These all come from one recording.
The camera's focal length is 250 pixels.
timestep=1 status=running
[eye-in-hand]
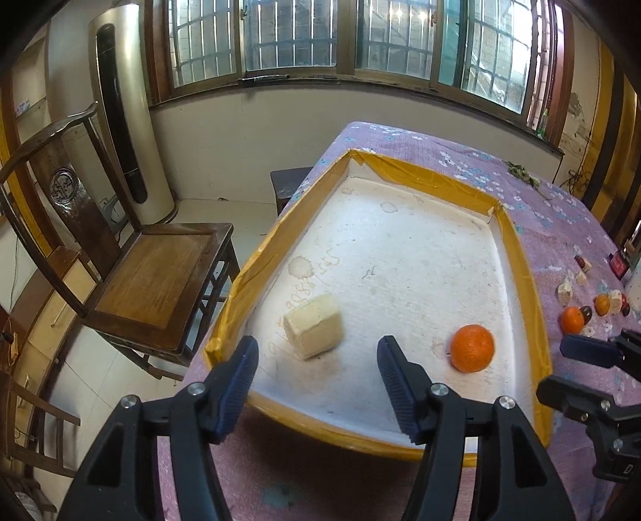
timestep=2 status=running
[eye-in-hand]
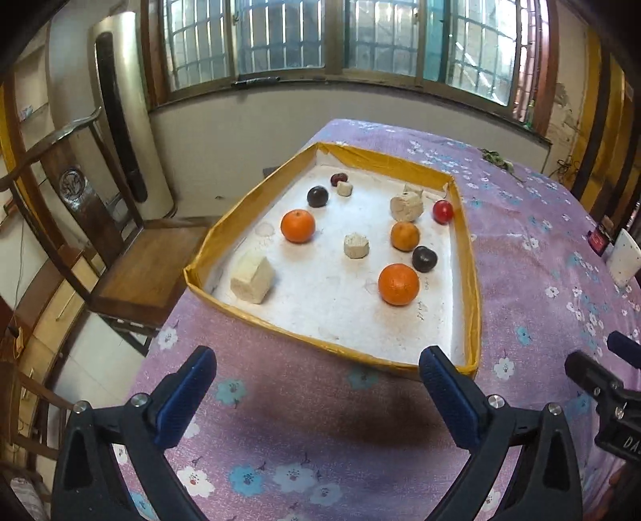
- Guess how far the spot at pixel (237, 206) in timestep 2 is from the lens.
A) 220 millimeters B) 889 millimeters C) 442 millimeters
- A) 220 millimeters
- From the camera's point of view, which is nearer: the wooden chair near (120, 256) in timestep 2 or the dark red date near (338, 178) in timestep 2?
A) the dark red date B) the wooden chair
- A) the dark red date
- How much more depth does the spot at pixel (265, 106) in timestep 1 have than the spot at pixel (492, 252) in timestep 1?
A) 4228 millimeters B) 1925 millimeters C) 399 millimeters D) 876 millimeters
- D) 876 millimeters
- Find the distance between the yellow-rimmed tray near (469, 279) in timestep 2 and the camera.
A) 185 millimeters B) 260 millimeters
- A) 185 millimeters
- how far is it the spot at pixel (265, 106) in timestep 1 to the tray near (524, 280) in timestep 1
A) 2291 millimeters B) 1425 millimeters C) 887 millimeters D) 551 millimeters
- B) 1425 millimeters
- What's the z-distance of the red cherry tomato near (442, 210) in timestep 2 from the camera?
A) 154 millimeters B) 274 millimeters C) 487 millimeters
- B) 274 millimeters
